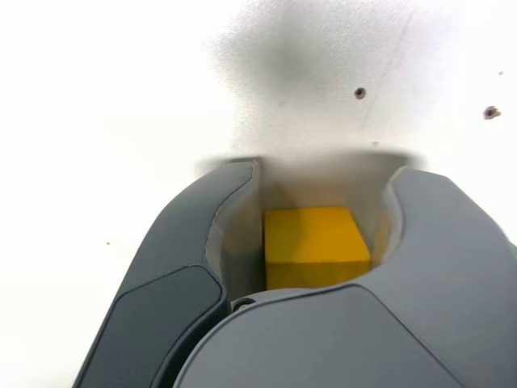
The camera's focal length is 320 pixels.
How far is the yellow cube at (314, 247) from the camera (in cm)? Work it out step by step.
Real span ≈ 3.8 cm
Edge pixels: (265, 249), (366, 245)
Apparent span = √((366 - 265)² + (249 - 245)²) = 101 px
Depth = focal length × real span / apparent span = 320 × 3.8 / 101 = 12.0 cm
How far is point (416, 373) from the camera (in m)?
0.05
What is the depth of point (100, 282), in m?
0.16
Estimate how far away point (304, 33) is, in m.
0.11
